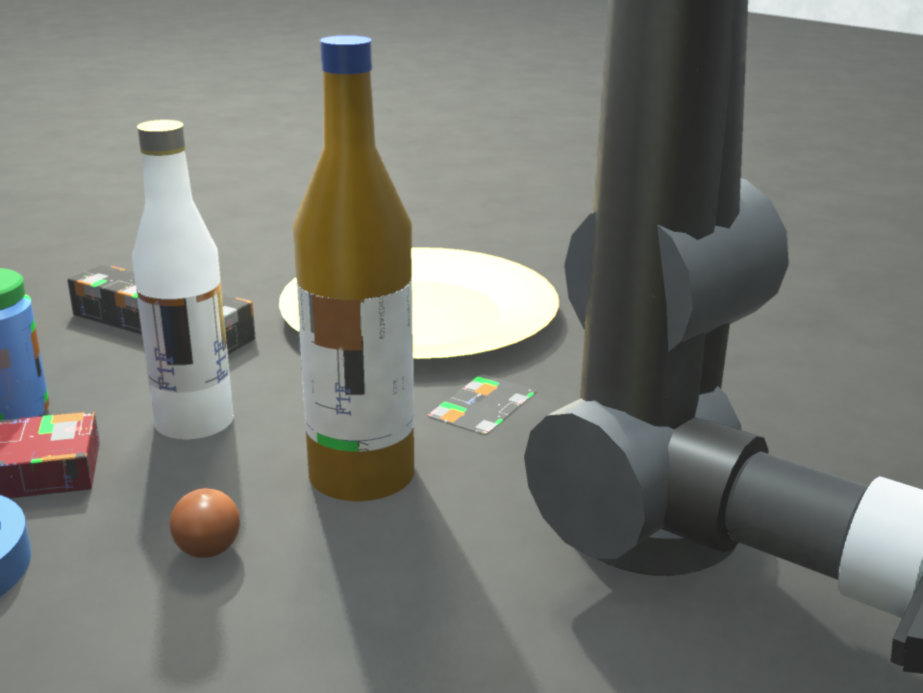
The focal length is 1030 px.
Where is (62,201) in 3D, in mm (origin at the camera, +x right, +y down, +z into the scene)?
(-501, -182, 1298)

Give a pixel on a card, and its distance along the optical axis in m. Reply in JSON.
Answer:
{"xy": [482, 404], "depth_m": 0.833}

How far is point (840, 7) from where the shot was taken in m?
2.714

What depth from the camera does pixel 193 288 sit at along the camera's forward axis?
0.734 meters

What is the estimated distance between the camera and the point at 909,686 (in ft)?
1.826

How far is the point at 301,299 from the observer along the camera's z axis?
2.179 feet

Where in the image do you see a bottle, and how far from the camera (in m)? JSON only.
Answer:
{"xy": [355, 296], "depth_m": 0.643}

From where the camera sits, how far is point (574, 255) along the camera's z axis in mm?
600

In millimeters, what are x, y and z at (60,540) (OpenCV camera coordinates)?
(-259, 125, 666)

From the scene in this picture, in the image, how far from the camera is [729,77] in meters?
0.543

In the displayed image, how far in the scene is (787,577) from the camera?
64.0 centimetres

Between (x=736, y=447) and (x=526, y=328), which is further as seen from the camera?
(x=526, y=328)

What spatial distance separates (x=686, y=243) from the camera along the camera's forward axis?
551 millimetres

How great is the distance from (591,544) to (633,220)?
18.9 centimetres

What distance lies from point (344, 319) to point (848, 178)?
3.314 ft

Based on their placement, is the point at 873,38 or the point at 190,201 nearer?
the point at 190,201

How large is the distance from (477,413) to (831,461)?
26.8 cm

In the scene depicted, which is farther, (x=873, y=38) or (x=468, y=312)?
(x=873, y=38)

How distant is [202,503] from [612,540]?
24.9cm
